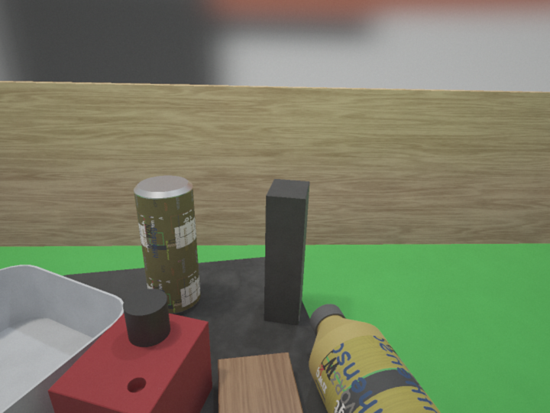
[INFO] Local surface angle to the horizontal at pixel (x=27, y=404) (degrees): 90
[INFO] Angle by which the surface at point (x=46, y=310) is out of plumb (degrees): 0
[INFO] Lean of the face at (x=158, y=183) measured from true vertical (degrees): 90
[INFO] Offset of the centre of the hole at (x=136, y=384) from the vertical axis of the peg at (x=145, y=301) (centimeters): 4
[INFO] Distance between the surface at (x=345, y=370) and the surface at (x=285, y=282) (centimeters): 11
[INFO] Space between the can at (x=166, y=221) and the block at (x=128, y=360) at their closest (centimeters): 7
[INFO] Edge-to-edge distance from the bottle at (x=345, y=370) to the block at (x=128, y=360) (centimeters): 8
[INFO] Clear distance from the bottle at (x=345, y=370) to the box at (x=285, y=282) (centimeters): 3
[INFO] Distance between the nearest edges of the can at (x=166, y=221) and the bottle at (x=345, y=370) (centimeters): 12
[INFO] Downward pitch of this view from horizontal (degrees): 24
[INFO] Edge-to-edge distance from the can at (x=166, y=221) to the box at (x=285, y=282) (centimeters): 7
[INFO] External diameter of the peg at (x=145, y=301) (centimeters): 3
